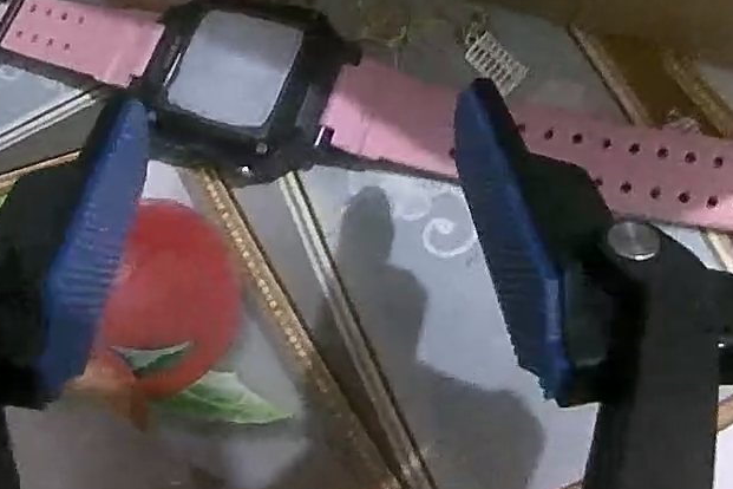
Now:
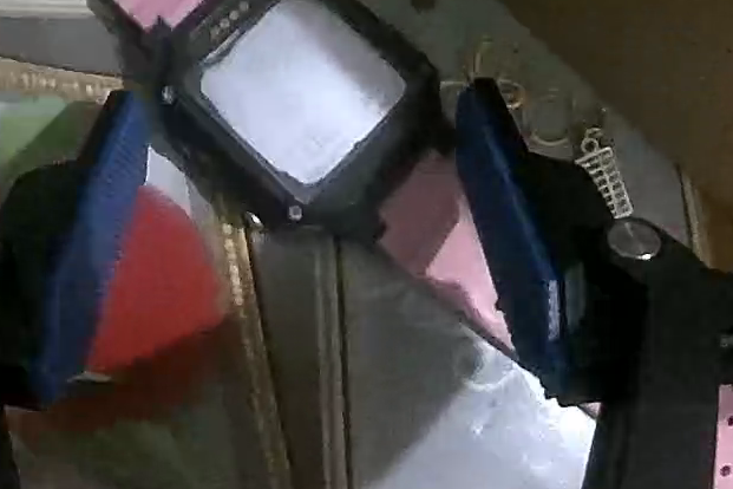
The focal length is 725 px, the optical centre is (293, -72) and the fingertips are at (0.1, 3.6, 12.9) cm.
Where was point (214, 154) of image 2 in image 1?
[189, 138]
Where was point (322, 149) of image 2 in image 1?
[262, 97]
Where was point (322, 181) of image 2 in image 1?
[270, 117]
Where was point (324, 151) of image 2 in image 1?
[263, 98]
